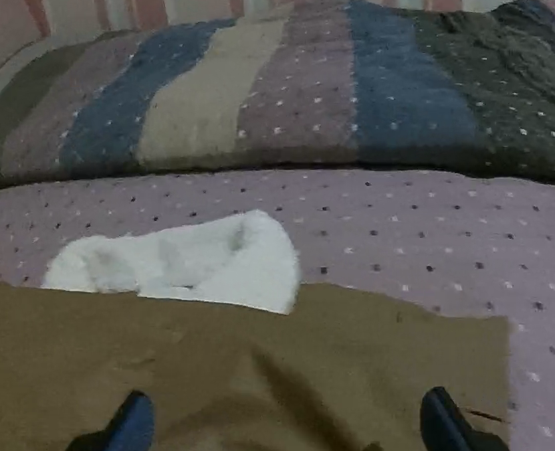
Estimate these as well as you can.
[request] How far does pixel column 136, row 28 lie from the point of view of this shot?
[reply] About 61.1 inches
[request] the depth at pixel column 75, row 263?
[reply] About 14.7 inches
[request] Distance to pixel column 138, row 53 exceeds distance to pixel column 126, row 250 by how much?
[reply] About 17.0 inches
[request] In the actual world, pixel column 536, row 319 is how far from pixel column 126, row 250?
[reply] About 16.1 inches
